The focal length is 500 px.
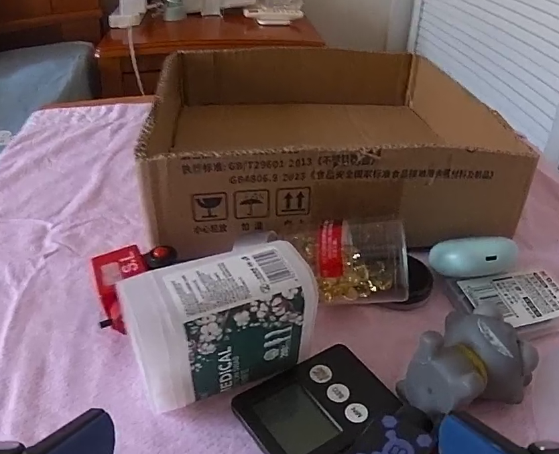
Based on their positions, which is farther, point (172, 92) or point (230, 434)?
point (172, 92)

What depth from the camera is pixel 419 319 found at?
27.7 centimetres

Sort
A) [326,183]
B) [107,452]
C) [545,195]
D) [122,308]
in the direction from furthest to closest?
[545,195] → [326,183] → [122,308] → [107,452]

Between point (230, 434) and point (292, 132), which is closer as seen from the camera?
point (230, 434)

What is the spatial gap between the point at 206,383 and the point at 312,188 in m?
0.127

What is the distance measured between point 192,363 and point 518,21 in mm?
911

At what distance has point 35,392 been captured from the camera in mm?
223

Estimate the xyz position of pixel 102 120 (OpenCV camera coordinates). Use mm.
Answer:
(-179, -112, 481)

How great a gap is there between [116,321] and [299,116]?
293 mm

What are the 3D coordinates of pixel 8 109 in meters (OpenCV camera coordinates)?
(-0.448, -0.210, 0.731)

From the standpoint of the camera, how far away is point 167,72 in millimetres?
399

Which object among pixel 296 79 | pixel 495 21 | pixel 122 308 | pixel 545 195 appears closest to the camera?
pixel 122 308

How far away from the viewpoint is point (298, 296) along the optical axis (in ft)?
0.693

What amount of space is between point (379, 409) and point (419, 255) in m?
0.132

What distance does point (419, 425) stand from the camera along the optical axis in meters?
0.191

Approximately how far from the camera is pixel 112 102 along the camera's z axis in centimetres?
52.1

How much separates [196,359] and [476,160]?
0.201 metres

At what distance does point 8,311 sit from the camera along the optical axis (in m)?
0.266

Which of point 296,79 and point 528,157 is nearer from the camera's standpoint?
point 528,157

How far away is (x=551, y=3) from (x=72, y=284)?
2.765 feet

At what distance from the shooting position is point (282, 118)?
1.539ft

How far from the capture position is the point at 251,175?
0.273 meters

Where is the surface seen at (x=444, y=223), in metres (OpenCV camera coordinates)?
(0.106, -0.004, 0.310)
